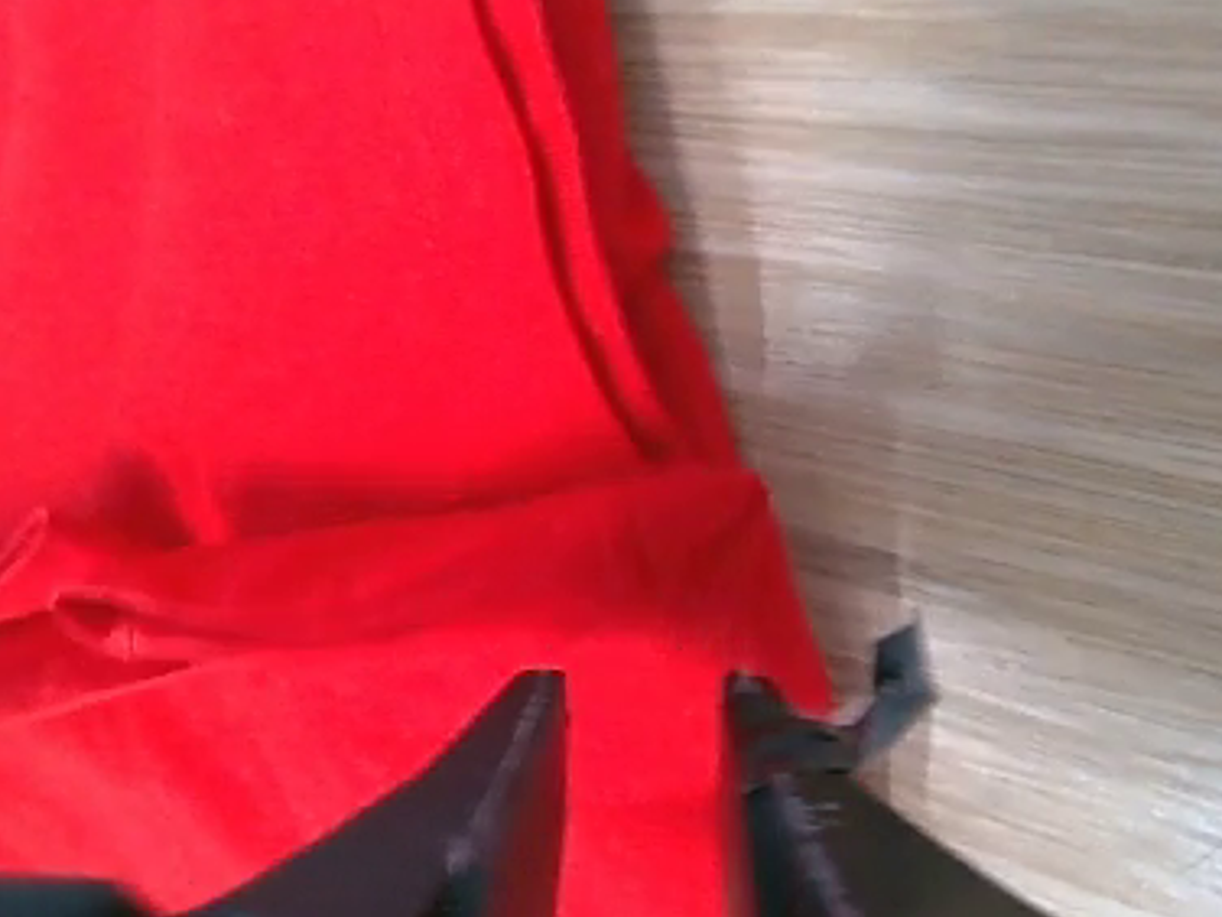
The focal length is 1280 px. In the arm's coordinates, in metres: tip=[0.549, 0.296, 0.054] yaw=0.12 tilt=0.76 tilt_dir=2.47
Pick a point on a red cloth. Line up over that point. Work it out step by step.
Red cloth: pixel (160, 131)
Going straight down, the gripper lands at: (697, 659)
Offset right in the picture: about -0.092 m
Offset up in the picture: about 0.060 m
Picture right, in the arm's axes = (cos(yaw), sin(yaw)) = (cos(0.12), sin(0.12)) = (0.993, 0.120)
Picture up, in the arm's axes = (-sin(yaw), cos(yaw)) = (-0.120, 0.993)
Move = offset right * picture right + offset up * picture up = -0.092 * (0.993, 0.120) + 0.060 * (-0.120, 0.993) = (-0.099, 0.049) m
Target = tip + move = (0.549, 0.296) + (-0.099, 0.049) = (0.450, 0.345) m
Length of the move = sqrt((-0.099)^2 + 0.049^2) = 0.110 m
Already lined up (within 0.02 m)? 0.110 >= 0.02, so no
